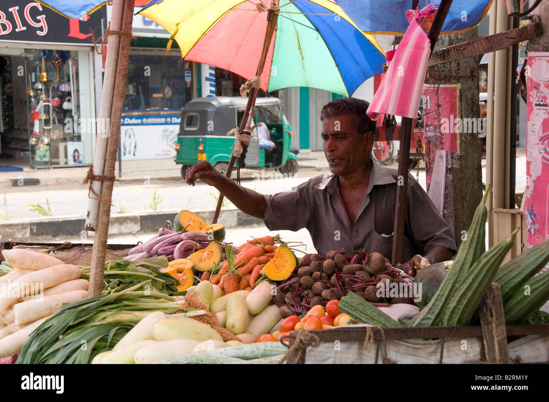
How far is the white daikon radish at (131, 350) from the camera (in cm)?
196.5
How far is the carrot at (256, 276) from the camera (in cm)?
286.1
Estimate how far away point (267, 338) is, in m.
2.09
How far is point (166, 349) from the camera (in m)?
1.92
